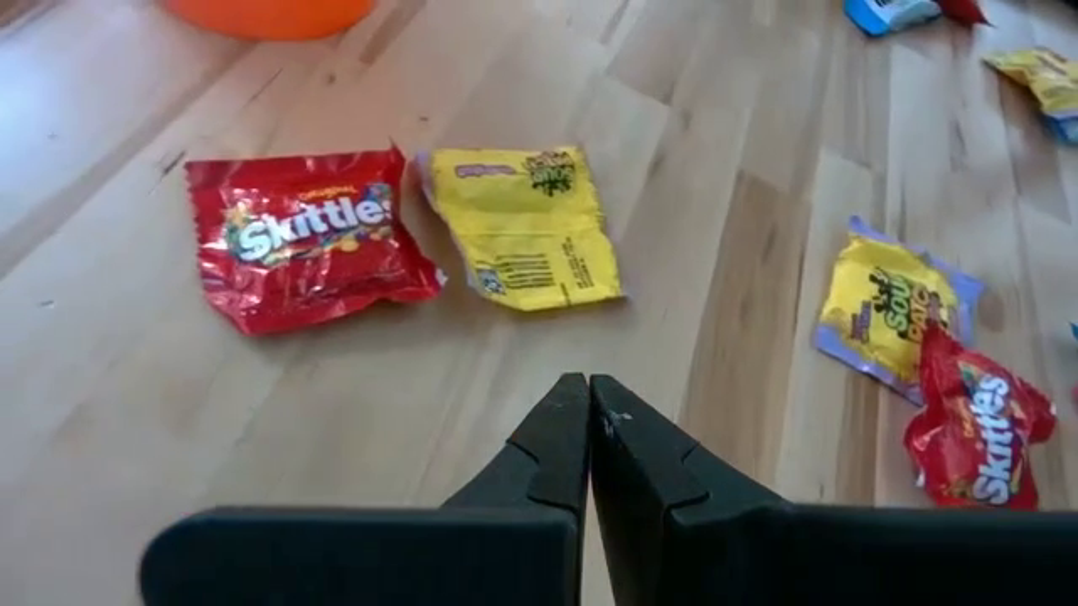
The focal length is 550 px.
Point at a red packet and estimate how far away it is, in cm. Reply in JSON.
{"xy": [309, 251], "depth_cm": 18.6}
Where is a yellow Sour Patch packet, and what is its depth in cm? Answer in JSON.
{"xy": [514, 199], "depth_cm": 22.0}
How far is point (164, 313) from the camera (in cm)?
17.5
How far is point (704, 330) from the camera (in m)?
0.23
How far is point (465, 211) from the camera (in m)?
0.21
